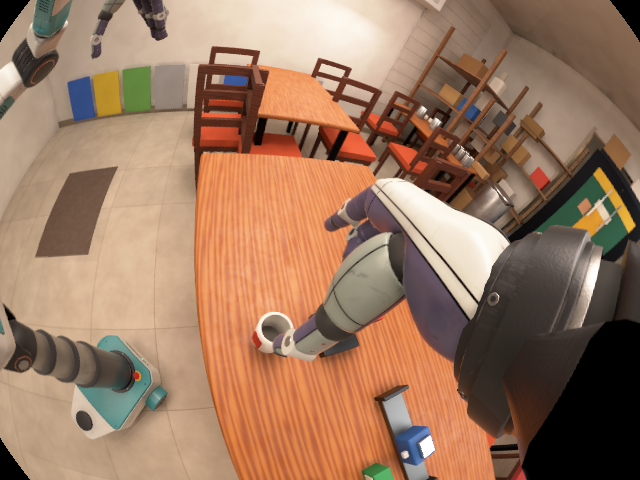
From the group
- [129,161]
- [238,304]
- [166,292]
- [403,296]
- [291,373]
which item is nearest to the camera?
[403,296]

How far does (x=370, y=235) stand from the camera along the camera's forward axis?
0.156m

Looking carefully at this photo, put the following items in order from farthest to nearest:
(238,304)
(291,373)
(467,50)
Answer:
1. (467,50)
2. (238,304)
3. (291,373)

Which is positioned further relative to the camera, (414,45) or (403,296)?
(414,45)

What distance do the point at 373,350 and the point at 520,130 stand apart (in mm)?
3764

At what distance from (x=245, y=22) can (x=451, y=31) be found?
256.3cm

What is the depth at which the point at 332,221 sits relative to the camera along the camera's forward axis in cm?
18.9

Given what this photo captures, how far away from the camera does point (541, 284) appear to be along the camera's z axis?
1.15 inches

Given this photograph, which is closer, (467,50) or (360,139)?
(360,139)

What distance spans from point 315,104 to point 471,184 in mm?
2352

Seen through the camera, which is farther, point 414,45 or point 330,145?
point 414,45

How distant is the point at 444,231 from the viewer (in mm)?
63

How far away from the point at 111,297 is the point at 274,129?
2.336 metres

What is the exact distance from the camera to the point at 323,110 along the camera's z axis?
1.370 m

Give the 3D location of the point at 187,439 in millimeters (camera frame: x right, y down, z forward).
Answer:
(-659, 993, 674)

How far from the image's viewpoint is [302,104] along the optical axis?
132.3cm

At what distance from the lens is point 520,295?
32mm

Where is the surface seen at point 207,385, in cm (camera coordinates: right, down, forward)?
(-57.6, 74.5, 89.5)

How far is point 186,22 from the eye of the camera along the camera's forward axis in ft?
4.053

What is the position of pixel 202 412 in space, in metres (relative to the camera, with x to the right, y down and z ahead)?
(-0.590, 0.867, 0.798)

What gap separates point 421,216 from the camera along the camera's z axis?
2.99 inches

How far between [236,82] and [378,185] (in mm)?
2812

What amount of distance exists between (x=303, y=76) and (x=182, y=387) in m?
2.603
